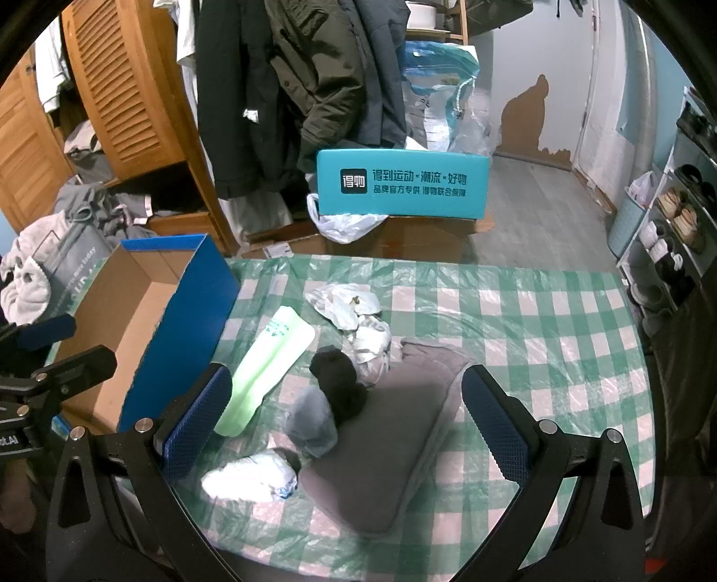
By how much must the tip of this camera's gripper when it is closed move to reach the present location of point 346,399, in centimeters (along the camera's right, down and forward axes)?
(-0.2, 6.2, 10.7)

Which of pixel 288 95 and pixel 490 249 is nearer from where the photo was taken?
pixel 288 95

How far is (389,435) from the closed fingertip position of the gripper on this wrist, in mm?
140

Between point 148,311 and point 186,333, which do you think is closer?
point 186,333

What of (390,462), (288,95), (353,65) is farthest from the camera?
(288,95)

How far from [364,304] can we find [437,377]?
0.391 feet

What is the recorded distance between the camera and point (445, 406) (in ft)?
0.763

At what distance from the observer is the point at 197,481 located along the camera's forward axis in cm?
22.1

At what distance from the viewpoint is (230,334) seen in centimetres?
34.8

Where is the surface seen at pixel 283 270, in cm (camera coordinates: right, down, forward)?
(-8.9, -2.7, 38.4)

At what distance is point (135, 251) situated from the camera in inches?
14.38

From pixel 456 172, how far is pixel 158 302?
1.969ft

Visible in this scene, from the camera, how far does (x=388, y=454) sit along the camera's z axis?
21.8 centimetres

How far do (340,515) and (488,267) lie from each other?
35.5cm

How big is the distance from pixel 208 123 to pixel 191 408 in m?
0.652

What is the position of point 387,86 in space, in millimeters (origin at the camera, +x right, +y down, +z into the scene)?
(74, -372, 404)

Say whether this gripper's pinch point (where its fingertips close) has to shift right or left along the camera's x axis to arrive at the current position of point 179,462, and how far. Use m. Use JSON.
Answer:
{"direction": "left", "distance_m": 0.051}

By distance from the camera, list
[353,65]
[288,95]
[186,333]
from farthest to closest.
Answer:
[288,95] → [353,65] → [186,333]

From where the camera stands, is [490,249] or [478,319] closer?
[478,319]

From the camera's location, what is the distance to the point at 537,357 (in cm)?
28.4

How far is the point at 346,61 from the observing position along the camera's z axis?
362 millimetres

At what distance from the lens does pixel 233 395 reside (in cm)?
27.1

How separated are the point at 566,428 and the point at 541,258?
821 mm

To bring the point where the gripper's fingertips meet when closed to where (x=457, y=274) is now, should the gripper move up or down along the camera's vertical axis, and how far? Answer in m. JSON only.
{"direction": "up", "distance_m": 0.057}

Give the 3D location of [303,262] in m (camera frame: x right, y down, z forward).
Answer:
(-0.062, -0.039, 0.392)

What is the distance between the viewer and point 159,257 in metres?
0.367

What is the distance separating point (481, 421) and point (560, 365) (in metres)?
0.297
